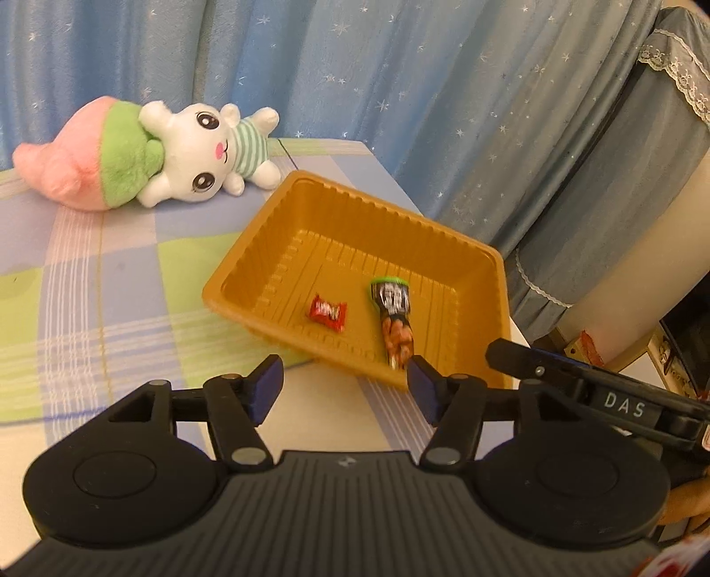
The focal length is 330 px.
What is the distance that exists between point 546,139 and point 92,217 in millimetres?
1235

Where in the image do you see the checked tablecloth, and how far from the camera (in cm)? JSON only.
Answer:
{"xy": [88, 275], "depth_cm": 27.4}

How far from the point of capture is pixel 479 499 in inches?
1.85

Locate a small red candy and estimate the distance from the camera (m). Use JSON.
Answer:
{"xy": [327, 312], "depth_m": 0.313}

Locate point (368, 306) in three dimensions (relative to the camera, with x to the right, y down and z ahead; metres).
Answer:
(0.025, 0.027, 0.357)

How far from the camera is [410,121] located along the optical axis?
77.2 cm

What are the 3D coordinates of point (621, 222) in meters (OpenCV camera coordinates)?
(0.962, -0.207, 0.849)

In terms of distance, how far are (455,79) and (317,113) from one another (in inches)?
14.65

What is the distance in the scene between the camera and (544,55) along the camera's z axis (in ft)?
2.323

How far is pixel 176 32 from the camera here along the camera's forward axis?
0.333 m

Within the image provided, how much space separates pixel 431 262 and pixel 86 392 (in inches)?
15.58

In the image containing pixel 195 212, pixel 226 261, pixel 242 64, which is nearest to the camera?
pixel 226 261

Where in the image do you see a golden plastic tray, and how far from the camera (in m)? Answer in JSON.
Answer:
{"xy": [310, 208], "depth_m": 0.386}

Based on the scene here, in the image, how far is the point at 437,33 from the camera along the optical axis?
0.574 meters

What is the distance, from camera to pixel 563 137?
3.001 feet

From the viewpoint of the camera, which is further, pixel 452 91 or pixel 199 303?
pixel 452 91

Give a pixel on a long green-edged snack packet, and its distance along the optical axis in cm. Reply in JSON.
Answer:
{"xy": [394, 319], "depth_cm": 32.4}

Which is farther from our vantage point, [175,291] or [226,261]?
[175,291]

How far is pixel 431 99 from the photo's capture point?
0.728 metres

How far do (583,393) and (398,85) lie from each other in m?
0.749

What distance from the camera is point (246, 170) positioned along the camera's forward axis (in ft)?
1.332
